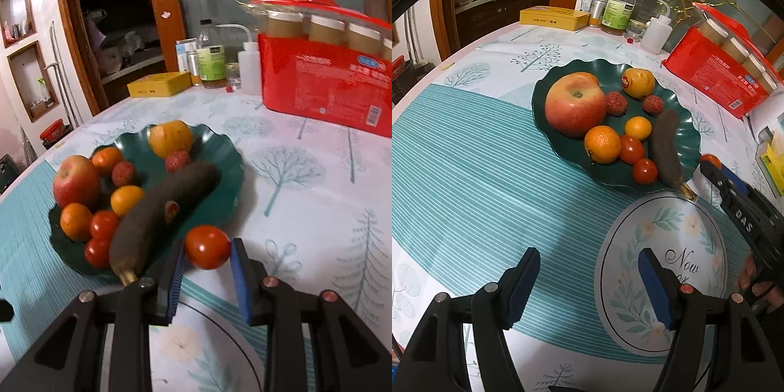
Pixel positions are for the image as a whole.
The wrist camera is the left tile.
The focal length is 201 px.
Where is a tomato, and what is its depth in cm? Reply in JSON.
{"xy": [207, 247], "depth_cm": 11.1}
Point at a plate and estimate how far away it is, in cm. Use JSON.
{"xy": [226, 176], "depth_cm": 20.9}
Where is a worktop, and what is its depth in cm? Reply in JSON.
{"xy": [321, 195], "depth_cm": 19.2}
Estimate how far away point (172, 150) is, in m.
0.233
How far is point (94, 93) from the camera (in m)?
1.007
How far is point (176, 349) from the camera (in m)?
0.111
